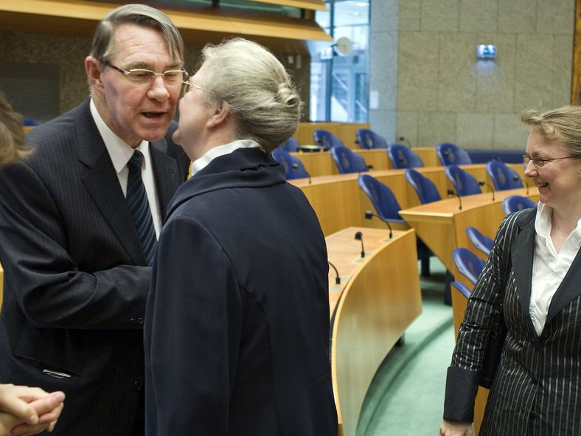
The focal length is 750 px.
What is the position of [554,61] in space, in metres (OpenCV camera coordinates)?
(4.72, -2.80, 13.20)

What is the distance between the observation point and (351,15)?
1555 cm

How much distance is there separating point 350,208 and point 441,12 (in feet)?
25.3

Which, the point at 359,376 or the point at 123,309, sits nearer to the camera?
the point at 123,309

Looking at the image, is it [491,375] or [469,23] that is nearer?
[491,375]

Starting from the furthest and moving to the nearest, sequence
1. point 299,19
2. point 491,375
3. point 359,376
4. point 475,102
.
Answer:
point 475,102 > point 299,19 > point 359,376 > point 491,375

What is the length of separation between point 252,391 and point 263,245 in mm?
245

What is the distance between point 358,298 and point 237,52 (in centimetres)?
241

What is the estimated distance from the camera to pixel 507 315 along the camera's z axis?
72.7 inches

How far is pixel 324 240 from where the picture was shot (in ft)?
4.67

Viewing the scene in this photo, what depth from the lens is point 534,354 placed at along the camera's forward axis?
5.84 feet

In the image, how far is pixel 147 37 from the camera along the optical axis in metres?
1.59

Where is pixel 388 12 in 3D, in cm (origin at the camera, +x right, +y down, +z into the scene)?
(177, -372, 1348)

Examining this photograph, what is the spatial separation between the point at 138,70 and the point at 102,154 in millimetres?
192

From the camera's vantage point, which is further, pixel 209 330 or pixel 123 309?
pixel 123 309

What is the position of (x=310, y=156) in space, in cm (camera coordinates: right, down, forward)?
(23, -70, 849)

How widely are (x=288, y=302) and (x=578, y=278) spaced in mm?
819

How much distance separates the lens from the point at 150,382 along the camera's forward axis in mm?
1266

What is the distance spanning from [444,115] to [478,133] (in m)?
0.69

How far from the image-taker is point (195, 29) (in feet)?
32.6

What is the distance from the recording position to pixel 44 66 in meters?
10.7

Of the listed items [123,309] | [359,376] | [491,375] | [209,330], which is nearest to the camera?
[209,330]

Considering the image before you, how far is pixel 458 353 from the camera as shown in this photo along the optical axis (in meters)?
1.93
